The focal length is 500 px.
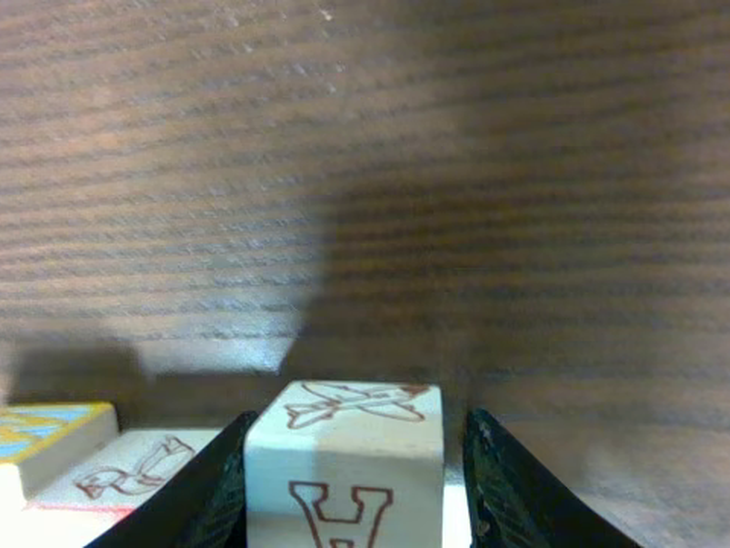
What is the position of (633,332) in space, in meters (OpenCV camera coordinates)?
(0.051, 0.011, 0.094)

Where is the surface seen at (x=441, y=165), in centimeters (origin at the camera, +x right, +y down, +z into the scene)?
(1.5, -2.1, 9.5)

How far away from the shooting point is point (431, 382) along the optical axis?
100 millimetres

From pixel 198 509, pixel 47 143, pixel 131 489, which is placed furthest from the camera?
pixel 47 143

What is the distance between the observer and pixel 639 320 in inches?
3.69

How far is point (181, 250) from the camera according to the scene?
0.344ft

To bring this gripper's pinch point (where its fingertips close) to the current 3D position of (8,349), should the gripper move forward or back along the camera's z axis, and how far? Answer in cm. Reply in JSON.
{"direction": "forward", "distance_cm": 1.8}

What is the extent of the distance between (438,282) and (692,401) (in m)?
0.053

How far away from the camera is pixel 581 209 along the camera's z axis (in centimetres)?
9.3

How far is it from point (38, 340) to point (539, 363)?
0.110 metres

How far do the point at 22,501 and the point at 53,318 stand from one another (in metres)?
0.043

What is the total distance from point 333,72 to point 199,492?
77mm

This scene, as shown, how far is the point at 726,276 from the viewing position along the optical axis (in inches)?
3.58

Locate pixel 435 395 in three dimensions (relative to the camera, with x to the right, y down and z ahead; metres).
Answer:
(0.014, 0.024, 0.096)

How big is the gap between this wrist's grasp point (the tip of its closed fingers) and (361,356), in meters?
0.019

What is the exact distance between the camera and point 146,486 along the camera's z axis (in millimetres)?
85

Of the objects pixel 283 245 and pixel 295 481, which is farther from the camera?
pixel 283 245

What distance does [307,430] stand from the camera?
0.267 ft

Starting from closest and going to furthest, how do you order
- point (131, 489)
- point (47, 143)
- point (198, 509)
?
point (198, 509)
point (131, 489)
point (47, 143)

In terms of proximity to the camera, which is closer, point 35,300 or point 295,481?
point 295,481

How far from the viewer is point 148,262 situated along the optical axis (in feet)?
0.347

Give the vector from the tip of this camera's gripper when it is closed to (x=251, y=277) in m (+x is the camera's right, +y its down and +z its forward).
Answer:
(-0.022, -0.034, 0.008)

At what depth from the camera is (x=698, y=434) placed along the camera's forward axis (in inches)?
3.72

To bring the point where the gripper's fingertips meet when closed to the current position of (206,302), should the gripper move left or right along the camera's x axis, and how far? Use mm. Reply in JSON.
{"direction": "left", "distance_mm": 32}
